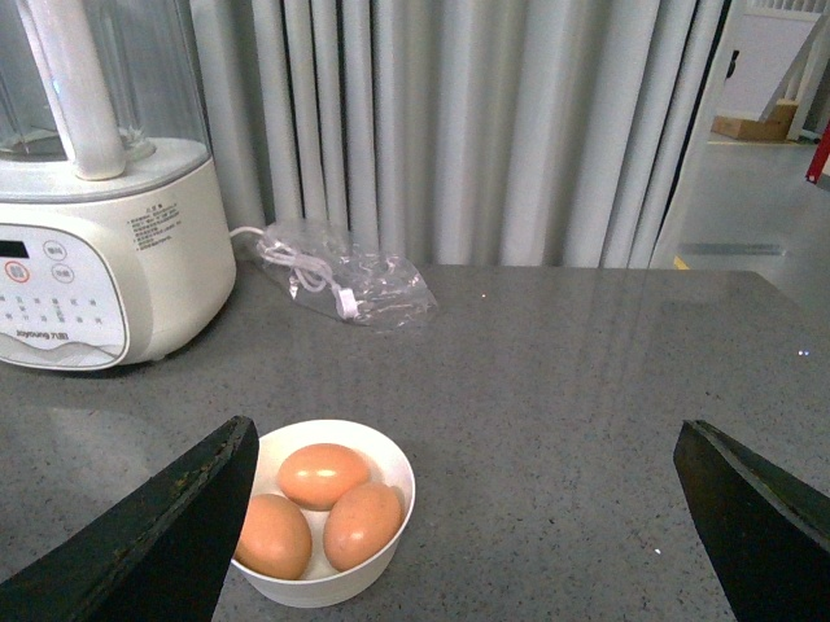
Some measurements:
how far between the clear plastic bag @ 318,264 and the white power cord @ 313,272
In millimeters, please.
11mm
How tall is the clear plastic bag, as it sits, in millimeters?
58mm
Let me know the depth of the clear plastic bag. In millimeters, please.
610mm
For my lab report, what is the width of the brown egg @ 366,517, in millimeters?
51mm
